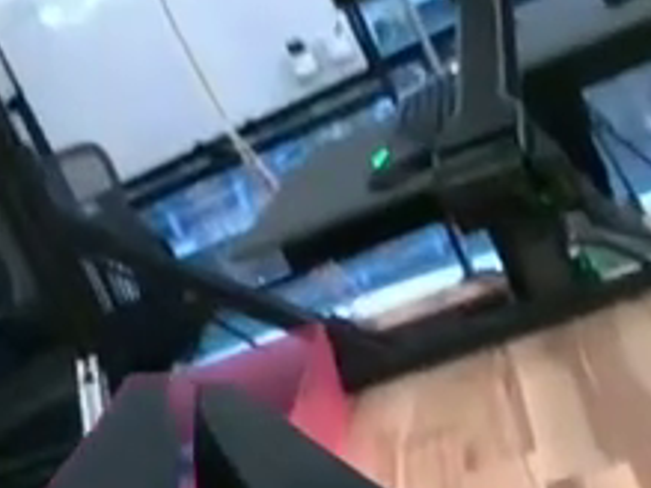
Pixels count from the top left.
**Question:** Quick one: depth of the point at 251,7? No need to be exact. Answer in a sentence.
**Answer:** Relative to the camera, the point at 251,7 sits at a depth of 131 inches.

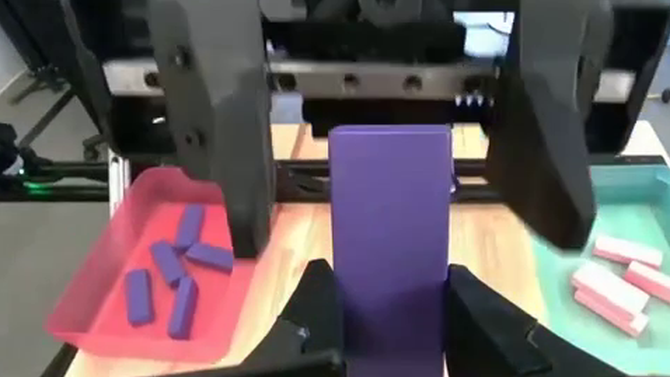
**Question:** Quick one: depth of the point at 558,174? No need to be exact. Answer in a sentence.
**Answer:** Relative to the camera, the point at 558,174 sits at a depth of 4 inches.

